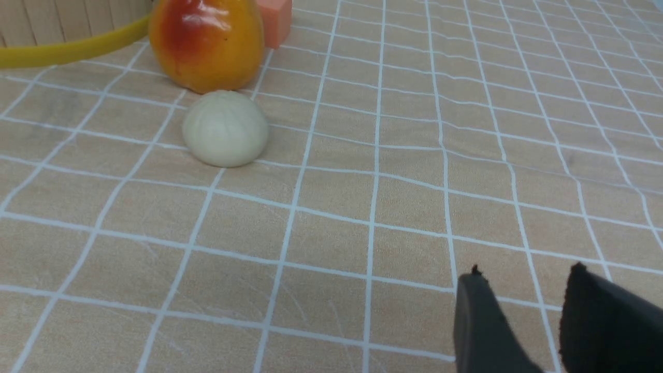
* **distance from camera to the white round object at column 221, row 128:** 27.8 centimetres
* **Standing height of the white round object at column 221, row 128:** 3.6 centimetres
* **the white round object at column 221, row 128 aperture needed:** 5.2 centimetres
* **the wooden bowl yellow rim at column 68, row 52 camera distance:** 35.0 centimetres
